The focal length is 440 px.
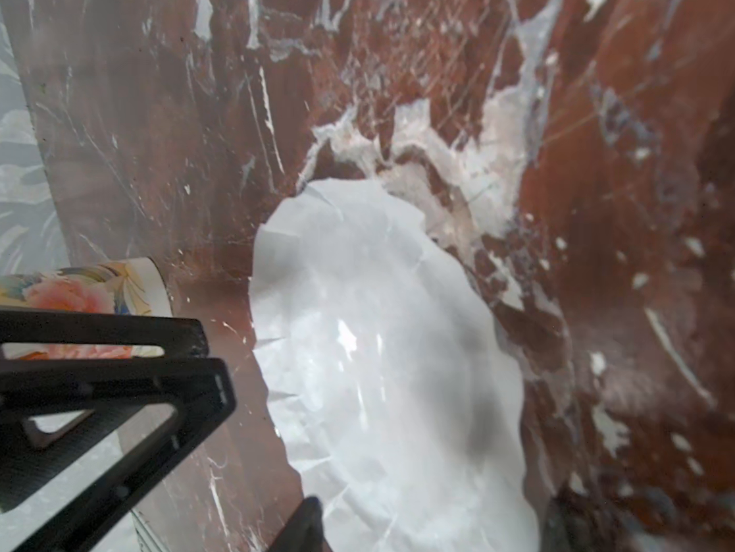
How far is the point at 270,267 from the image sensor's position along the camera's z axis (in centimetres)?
16.2

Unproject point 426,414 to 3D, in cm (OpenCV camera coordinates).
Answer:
(1.6, 3.3, 11.5)

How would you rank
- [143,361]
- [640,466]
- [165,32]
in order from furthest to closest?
1. [165,32]
2. [143,361]
3. [640,466]

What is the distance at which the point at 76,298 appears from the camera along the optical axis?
0.884 ft

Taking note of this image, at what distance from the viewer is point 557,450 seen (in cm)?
8.8

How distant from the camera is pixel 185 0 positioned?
0.181 meters

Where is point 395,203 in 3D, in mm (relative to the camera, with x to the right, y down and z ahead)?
(8, -17, 110)

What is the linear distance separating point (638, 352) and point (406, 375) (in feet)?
0.202

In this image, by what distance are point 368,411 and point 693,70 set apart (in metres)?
0.112

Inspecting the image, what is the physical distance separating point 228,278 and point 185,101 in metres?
0.073

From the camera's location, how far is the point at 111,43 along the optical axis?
0.273 meters

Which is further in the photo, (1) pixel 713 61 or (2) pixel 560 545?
(2) pixel 560 545

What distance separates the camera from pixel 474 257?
94mm

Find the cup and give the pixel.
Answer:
(86, 302)

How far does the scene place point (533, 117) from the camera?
7.6 centimetres

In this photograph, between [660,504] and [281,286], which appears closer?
[660,504]

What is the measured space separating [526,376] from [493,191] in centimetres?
3.7

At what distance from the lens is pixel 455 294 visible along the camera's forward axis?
10.0 cm
